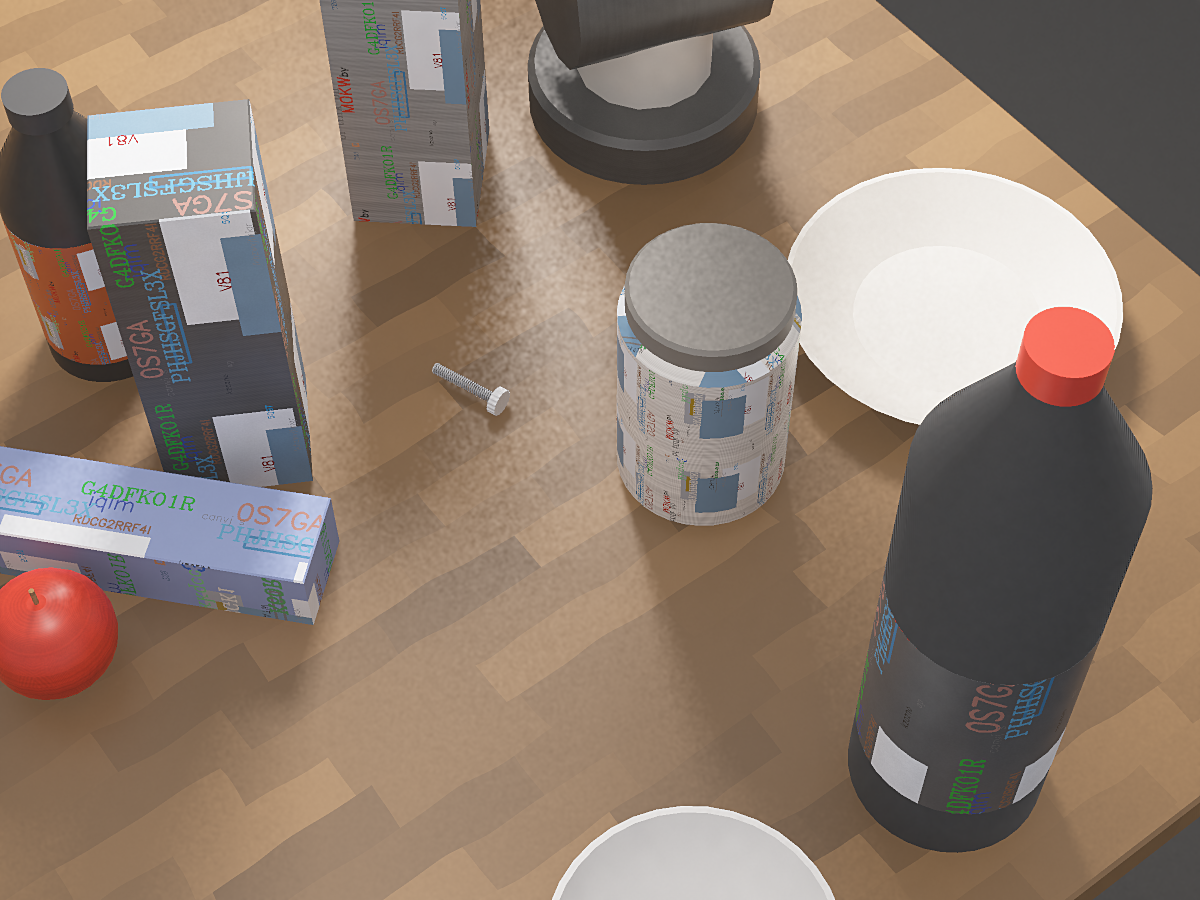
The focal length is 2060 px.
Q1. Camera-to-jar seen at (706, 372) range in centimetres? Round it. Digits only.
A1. 91

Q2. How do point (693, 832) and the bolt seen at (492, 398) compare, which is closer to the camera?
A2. point (693, 832)

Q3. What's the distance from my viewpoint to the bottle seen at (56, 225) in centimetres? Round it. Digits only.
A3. 96

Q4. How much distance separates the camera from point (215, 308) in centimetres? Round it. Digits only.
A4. 91

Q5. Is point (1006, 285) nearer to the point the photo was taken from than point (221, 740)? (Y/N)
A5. N

